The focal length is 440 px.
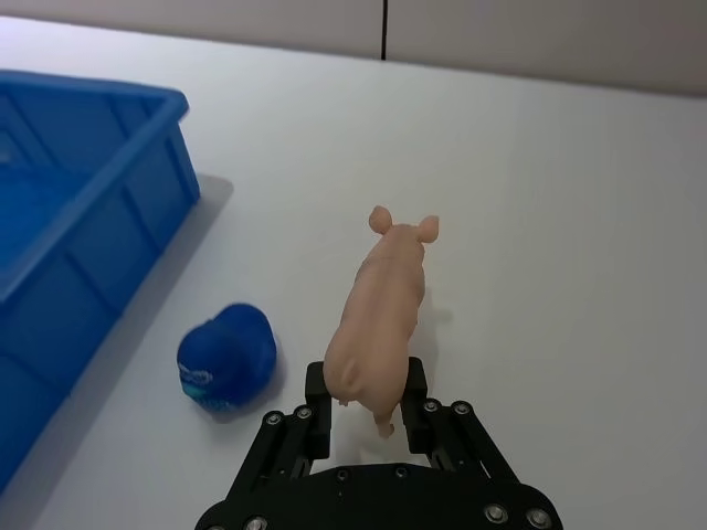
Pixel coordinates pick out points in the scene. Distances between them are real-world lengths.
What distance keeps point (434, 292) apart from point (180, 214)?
0.558 feet

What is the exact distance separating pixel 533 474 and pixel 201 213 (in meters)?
0.24

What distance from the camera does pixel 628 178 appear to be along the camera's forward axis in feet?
1.02

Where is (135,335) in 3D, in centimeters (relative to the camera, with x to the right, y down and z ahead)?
(-11.6, 3.7, 23.3)

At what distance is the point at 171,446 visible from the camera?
0.640 ft

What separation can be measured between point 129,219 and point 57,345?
72 millimetres

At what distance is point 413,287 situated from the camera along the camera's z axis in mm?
172

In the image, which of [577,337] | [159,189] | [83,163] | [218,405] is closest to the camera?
[218,405]

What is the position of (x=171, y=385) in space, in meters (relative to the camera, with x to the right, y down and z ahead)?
(-0.089, 0.060, 0.214)

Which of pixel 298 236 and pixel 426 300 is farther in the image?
pixel 298 236

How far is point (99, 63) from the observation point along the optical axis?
1.442ft

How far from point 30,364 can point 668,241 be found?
35.3 centimetres

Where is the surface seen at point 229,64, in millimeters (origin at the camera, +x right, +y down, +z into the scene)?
(-123, -202, 434)

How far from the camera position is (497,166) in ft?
1.07

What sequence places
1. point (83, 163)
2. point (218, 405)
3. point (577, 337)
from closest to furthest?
point (218, 405), point (577, 337), point (83, 163)

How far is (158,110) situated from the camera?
26.4 cm

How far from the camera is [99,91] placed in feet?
0.87

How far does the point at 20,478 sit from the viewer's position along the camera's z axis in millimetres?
186

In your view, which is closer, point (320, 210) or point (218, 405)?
point (218, 405)

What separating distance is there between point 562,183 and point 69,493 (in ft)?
1.11

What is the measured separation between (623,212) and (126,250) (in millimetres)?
311

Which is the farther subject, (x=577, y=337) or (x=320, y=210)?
(x=320, y=210)

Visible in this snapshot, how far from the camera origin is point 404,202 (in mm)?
303
